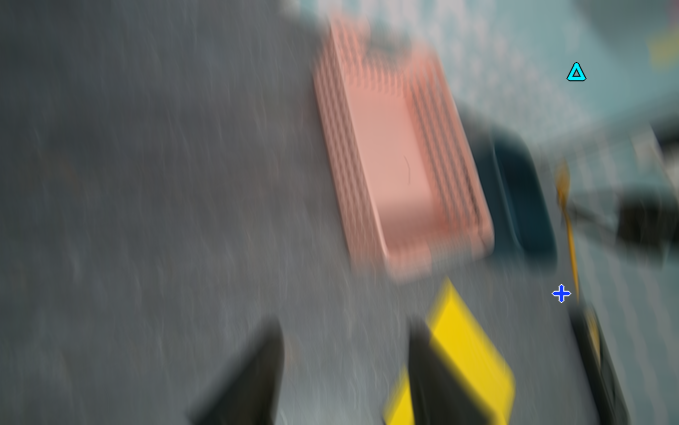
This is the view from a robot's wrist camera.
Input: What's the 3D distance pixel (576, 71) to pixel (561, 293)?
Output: About 47.8 cm.
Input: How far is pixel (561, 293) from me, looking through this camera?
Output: About 57.7 cm.
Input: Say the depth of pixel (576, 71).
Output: About 51.6 cm.
